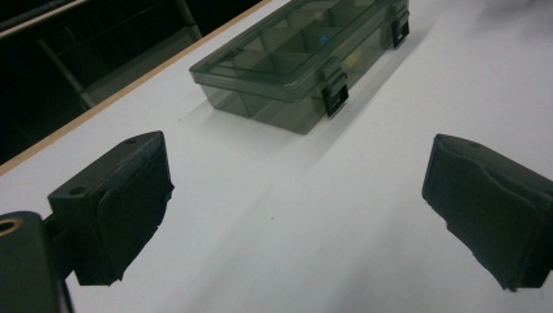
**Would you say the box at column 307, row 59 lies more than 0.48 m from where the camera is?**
No.

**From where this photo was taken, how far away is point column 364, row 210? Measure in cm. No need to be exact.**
16 cm.

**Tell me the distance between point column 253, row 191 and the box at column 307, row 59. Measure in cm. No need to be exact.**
11 cm.

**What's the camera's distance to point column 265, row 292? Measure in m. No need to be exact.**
0.14 m.

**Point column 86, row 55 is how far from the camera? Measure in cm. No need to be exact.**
161 cm.

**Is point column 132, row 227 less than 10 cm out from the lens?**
Yes.

